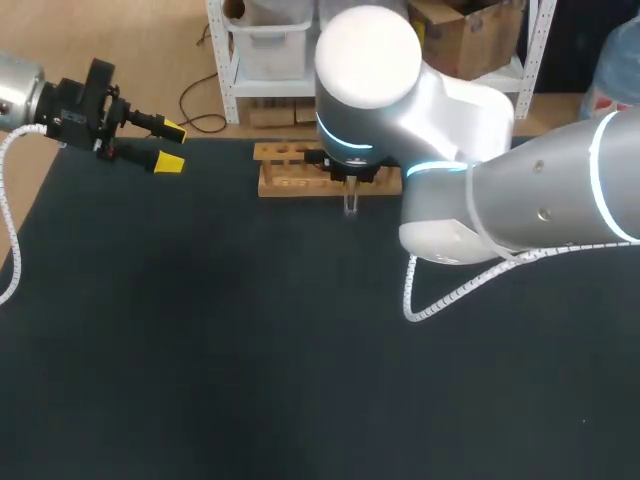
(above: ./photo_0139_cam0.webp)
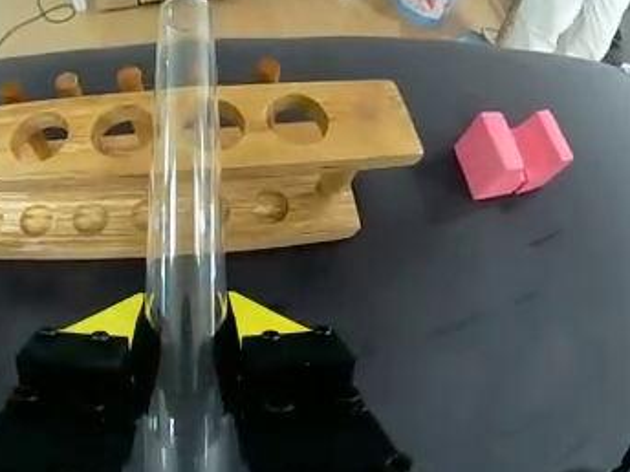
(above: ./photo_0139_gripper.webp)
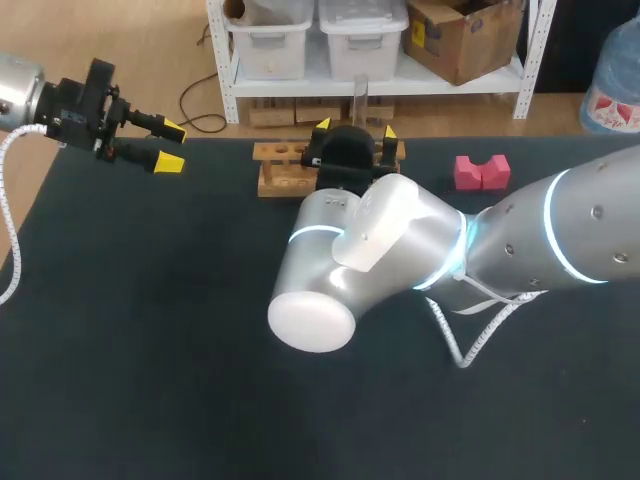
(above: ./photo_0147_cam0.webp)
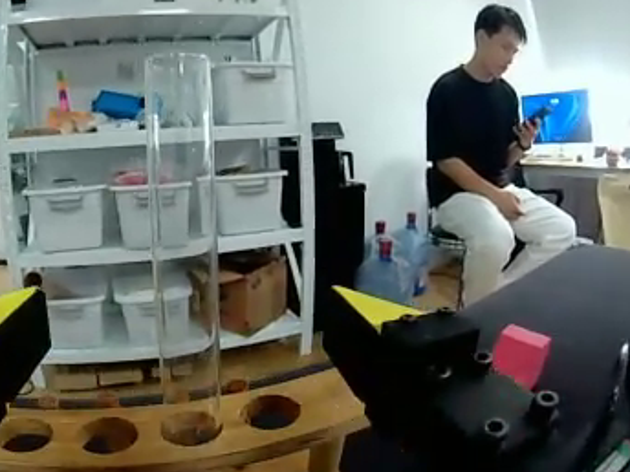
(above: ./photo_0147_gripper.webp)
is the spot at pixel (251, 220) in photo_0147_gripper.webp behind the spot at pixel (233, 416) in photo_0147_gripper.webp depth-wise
Yes

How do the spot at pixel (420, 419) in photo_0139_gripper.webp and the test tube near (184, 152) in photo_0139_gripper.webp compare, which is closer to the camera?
The test tube near (184, 152) in photo_0139_gripper.webp

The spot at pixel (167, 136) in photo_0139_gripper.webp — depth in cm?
9.8 cm

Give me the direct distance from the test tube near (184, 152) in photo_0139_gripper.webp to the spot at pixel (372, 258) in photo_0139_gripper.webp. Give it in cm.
13.7 cm

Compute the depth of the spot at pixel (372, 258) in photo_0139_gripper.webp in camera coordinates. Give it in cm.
21.2 cm

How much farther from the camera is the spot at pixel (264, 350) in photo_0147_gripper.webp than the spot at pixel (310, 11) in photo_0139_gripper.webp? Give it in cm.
35.4 cm

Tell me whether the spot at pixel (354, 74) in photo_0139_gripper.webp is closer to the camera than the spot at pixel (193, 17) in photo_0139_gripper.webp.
No

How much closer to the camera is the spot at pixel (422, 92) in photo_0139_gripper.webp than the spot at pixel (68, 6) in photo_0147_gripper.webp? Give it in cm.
103.0 cm

